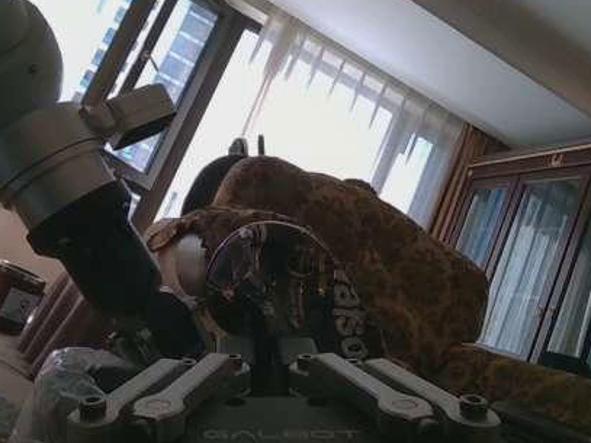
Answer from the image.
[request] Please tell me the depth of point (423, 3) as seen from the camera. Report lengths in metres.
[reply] About 2.990 metres
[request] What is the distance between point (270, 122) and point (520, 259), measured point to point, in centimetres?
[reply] About 170.6 centimetres
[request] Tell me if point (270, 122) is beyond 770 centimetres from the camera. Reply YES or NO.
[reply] NO
